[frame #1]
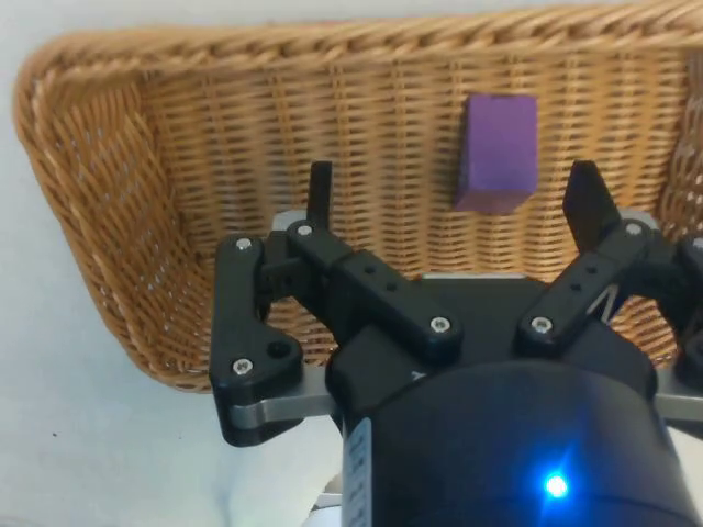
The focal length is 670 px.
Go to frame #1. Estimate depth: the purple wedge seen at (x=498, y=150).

287 millimeters

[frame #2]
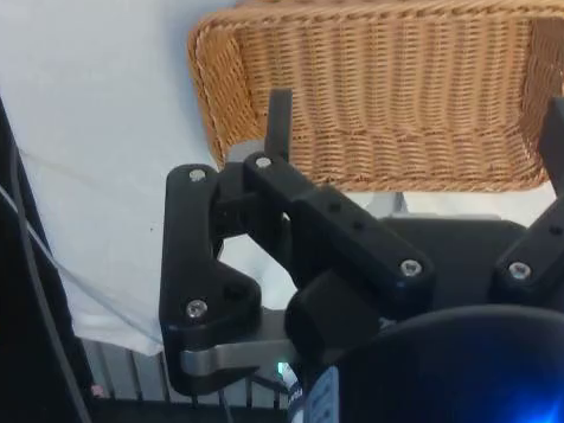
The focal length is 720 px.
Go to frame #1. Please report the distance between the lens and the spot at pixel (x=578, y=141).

306 millimeters

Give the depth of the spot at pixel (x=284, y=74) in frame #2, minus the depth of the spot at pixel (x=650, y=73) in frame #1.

326 millimeters

